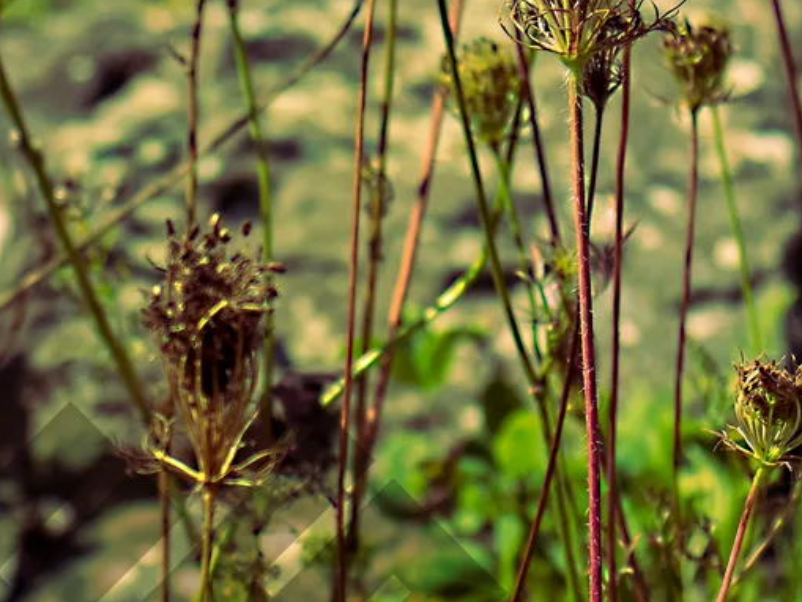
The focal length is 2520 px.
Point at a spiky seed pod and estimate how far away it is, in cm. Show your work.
Location: (210, 344)
Endpoints: (208, 221), (213, 483)
Apparent size = √((213 − 208)² + (483 − 221)²) = 262 px
True size ≈ 5.0 cm
Depth = focal length × true size / apparent size = 2520 × 5.0 / 262 = 48.1 cm
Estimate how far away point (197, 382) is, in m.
0.480
